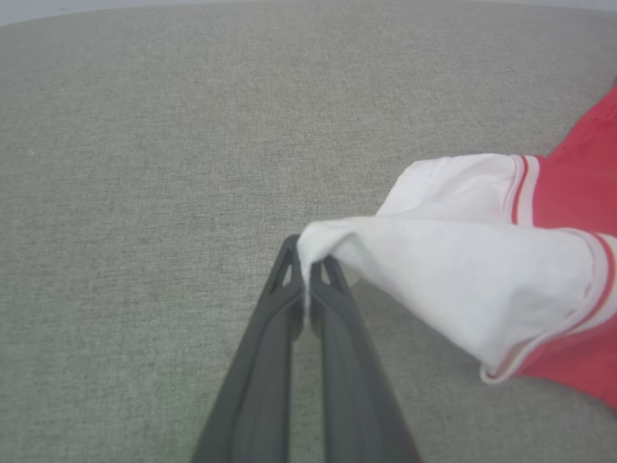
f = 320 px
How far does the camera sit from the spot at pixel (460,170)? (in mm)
about 154 mm

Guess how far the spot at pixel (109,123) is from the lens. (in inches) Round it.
about 8 in

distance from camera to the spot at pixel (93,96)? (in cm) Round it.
about 22 cm

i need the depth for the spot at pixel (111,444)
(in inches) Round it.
about 5 in

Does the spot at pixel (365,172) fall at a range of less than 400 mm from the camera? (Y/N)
Y

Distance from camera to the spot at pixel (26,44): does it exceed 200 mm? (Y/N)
Y

